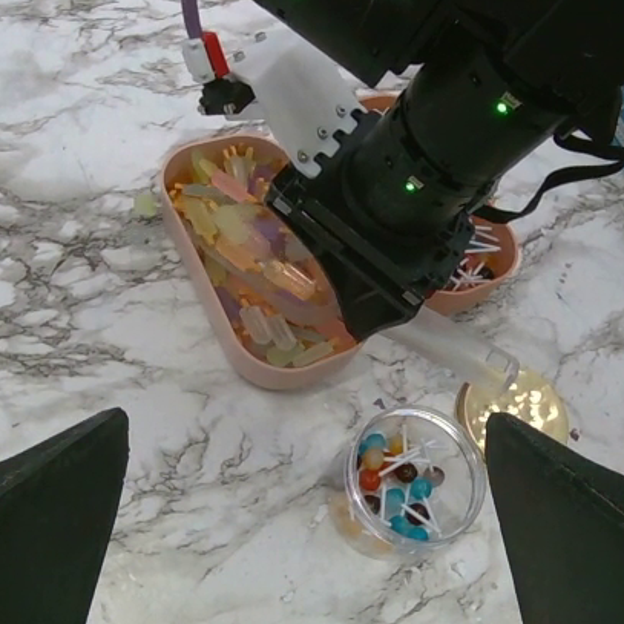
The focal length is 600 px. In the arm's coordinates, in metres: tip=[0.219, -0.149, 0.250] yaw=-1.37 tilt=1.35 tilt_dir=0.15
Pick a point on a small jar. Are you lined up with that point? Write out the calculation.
Small jar: pixel (411, 479)
Where the gripper would land, going straight down: (229, 558)
Error right in the picture ≈ 0.112 m
Error up in the picture ≈ 0.052 m
Picture right, in the arm's axes = (cos(yaw), sin(yaw)) = (cos(-1.37), sin(-1.37)) = (0.199, -0.980)
Picture up, in the arm's axes = (-sin(yaw), cos(yaw)) = (0.980, 0.199)
Move = error right × picture right + error up × picture up = 0.112 × (0.199, -0.980) + 0.052 × (0.980, 0.199) = (0.073, -0.099) m
Target = tip + move = (0.219, -0.149) + (0.073, -0.099) = (0.292, -0.248) m
Length of the move = √(0.073² + (-0.099)²) = 0.123 m
Lined up (within 0.02 m)? 0.123 ≥ 0.02, so no
